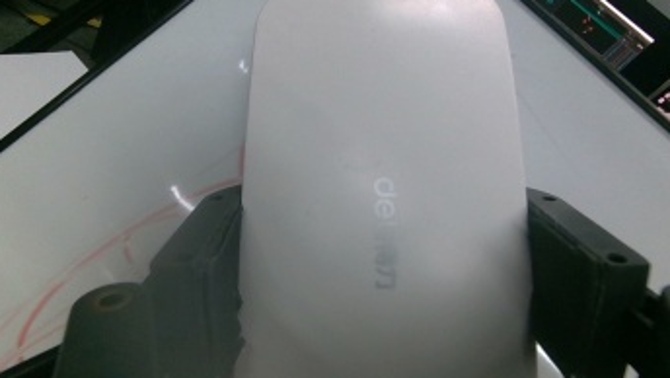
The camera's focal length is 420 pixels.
Ranking the surface at <125, 291> and the surface at <466, 242> by distance from the camera, which comes out farther? the surface at <466, 242>
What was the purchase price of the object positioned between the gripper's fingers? The photo does not show what the object cost, so its price cannot be determined.
How far is the point at <384, 178> from me, looking through this camera in centimetres? about 8.8 cm
Which lies at the greater depth: the surface at <542, 55> or the surface at <528, 332>? the surface at <542, 55>
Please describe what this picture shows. A pale, smooth object with rounded corners and faint lettering is positioned between two dark gripper fingers, above a glossy white surface bearing red curved marks.
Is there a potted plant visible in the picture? No, there is not.
